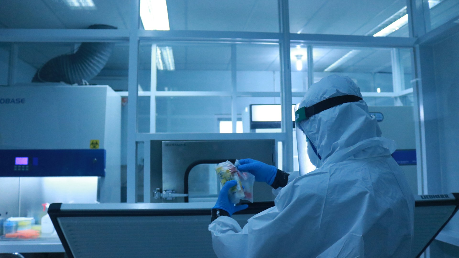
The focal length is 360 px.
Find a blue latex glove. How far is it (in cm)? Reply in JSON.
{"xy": [259, 170], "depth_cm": 147.1}
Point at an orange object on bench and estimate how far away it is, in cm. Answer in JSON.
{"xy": [23, 234], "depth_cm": 226.5}
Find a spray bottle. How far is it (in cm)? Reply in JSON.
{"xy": [46, 222], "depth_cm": 243.2}
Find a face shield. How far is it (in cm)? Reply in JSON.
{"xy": [302, 128], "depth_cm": 141.3}
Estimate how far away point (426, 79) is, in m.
2.062
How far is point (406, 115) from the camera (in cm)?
268.7
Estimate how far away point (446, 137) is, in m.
2.011
